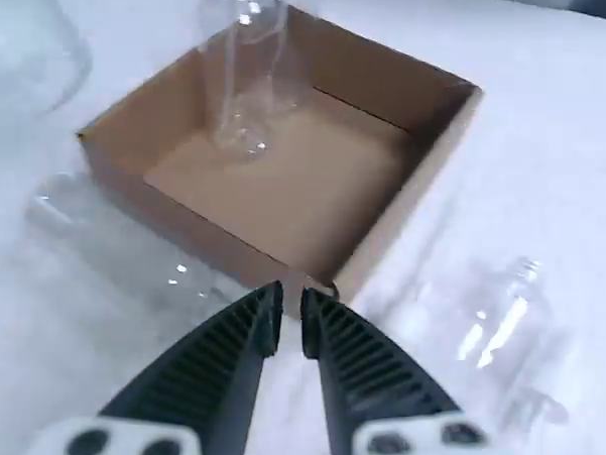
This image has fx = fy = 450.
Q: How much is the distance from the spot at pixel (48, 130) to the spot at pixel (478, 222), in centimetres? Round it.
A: I get 29 centimetres.
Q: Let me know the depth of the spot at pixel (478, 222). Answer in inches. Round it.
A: It's about 11 inches away.
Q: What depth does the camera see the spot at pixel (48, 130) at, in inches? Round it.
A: The depth is 13 inches.
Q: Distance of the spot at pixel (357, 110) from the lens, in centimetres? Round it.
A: Maybe 33 centimetres.
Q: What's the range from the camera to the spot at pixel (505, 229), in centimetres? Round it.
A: 27 centimetres from the camera.
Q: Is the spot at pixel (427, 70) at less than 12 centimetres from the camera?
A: Nope
